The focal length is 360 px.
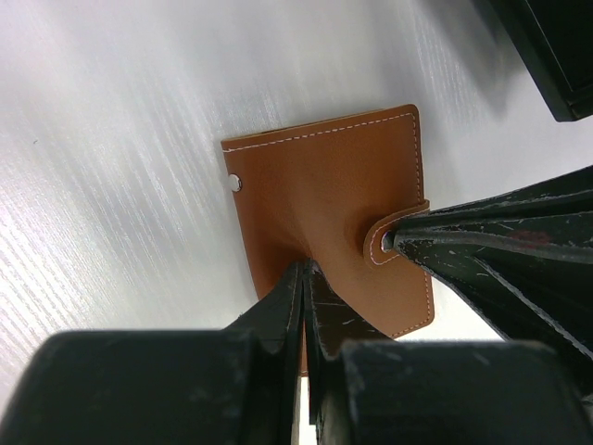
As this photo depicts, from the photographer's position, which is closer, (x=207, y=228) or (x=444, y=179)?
(x=207, y=228)

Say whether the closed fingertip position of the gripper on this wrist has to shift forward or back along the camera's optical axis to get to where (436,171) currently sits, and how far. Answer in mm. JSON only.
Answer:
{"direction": "forward", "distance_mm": 24}

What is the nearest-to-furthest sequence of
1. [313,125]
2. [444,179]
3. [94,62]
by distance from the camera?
[94,62] < [313,125] < [444,179]

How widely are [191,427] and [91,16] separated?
13.1cm

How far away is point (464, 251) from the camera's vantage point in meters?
0.12

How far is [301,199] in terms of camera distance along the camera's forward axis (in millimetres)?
144

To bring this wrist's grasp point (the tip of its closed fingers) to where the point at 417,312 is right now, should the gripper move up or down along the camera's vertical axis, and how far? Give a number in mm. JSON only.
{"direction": "down", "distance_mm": 26}

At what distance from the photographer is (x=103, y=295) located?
13.7 centimetres

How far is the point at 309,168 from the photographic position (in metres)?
0.14

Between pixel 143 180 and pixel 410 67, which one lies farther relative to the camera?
pixel 410 67

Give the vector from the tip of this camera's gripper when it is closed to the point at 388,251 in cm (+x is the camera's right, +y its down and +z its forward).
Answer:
(3.8, -0.7, 1.0)

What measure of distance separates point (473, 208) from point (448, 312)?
0.10 m

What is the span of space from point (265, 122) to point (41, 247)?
92 mm

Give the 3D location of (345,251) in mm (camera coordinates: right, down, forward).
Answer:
(19, 12, 157)

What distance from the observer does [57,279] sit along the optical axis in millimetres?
130

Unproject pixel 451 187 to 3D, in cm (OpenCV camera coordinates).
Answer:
(7.5, -1.8, 17.9)

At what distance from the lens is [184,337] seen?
0.03 metres

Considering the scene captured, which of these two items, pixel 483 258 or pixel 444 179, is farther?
pixel 444 179

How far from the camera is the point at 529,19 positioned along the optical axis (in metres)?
0.13

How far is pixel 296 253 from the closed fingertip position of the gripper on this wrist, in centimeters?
0.7

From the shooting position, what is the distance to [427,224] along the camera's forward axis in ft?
0.44

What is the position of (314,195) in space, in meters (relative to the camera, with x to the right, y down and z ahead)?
(0.005, -0.011, 0.145)

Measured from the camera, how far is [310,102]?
14.4 centimetres

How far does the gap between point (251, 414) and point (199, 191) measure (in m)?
0.11

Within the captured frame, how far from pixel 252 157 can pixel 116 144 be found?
4.8 centimetres

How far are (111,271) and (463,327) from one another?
0.19 metres

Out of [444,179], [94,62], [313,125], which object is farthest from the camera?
[444,179]
